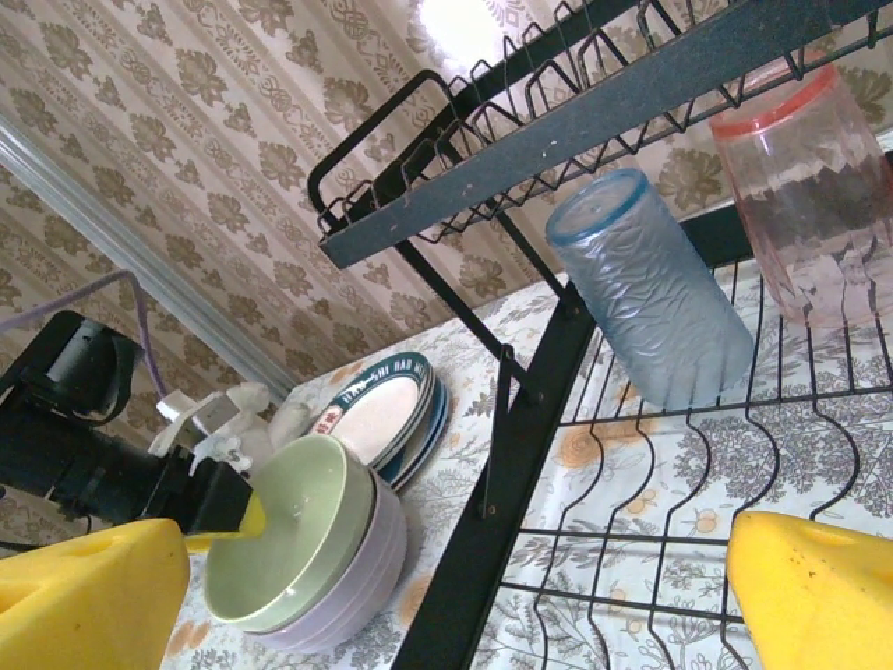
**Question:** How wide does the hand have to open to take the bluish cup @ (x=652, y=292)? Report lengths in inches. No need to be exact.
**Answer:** 3 inches

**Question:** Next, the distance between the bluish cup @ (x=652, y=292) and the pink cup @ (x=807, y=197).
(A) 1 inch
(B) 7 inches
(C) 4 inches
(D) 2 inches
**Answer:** (C)

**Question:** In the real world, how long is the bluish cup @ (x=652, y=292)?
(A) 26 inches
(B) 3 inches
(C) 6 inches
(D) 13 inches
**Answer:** (C)

